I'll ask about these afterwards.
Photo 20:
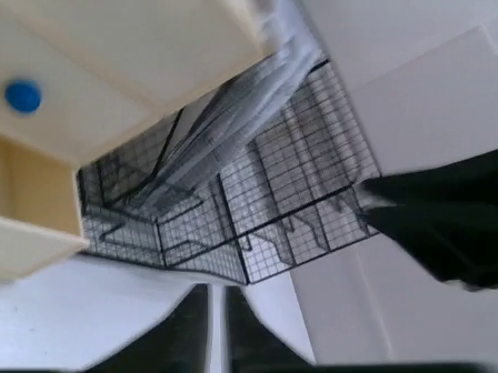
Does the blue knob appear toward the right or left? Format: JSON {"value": "left"}
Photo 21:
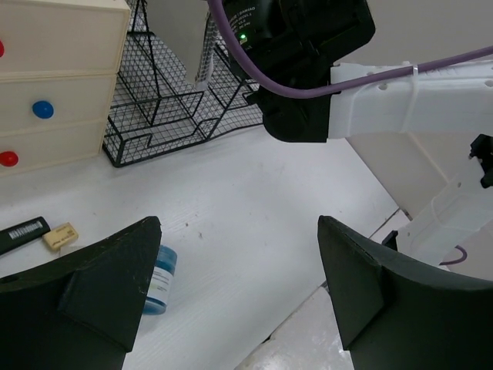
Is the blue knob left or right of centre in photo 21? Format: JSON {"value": "left"}
